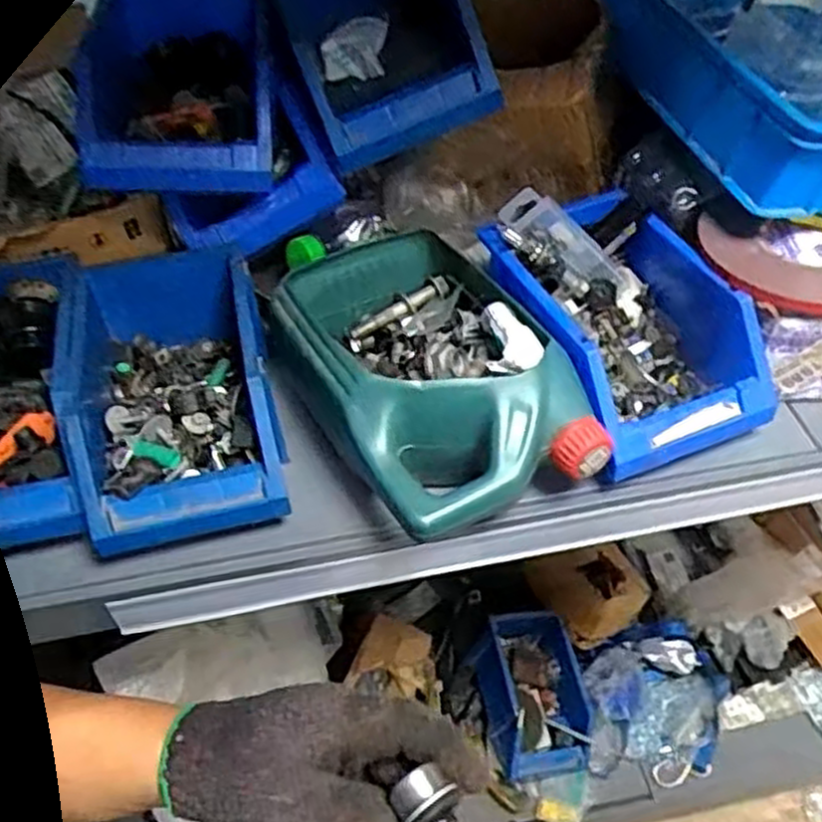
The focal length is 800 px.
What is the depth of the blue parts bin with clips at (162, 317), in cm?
68.1
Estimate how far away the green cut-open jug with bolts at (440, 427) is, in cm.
66.0
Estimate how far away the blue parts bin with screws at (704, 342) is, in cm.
69.6
